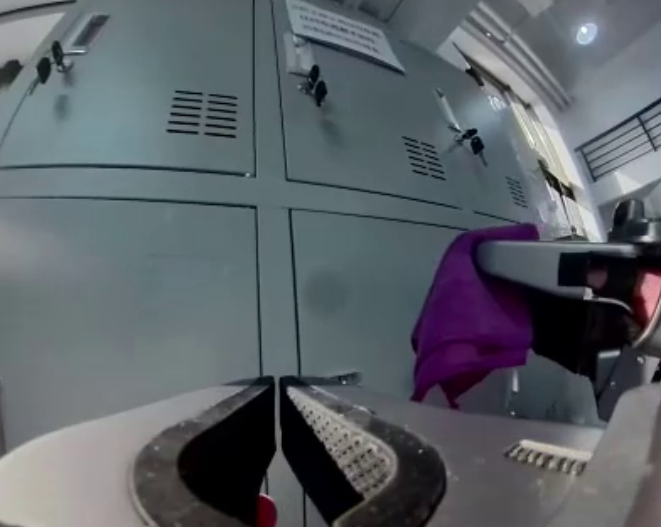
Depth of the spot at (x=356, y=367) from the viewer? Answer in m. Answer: About 0.220 m from the camera.
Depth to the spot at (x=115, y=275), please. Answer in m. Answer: Depth: 0.143 m.
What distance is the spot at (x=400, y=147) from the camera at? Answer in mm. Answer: Looks like 326 mm.
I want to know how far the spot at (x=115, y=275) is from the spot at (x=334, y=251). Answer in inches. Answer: Somewhere around 7.3 in.
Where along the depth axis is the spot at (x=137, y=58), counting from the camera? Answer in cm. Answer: It's 18.1 cm away.
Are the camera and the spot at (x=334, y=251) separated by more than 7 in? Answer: yes
